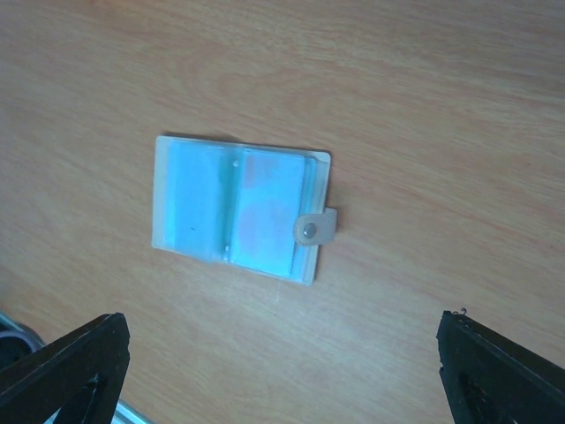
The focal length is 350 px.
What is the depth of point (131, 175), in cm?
33.2
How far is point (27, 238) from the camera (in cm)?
39.4
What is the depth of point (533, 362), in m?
0.064
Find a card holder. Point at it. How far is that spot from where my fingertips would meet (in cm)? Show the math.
Where the fingertips would meet: pixel (282, 332), depth ~ 9.5 cm
Card holder: pixel (234, 203), depth ~ 28.6 cm
Ahead = object depth - fingertip depth = 28.6 - 9.5 = 19.1 cm
Right of the fingertips ~ -3.8 cm
Down from the fingertips ~ -3.9 cm
Straight-line distance = sqrt(ahead**2 + right**2 + down**2) = sqrt(19.1**2 + (-3.8)**2 + (-3.9)**2) = 19.9 cm
